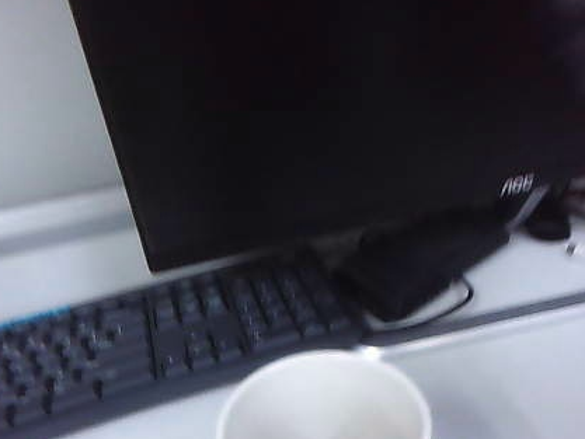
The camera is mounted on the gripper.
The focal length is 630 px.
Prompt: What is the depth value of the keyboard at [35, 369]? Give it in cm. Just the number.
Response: 45.6

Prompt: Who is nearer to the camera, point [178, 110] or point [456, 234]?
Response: point [178, 110]

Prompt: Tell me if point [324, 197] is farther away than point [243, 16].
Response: Yep.

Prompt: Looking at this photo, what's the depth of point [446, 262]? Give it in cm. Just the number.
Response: 51.5

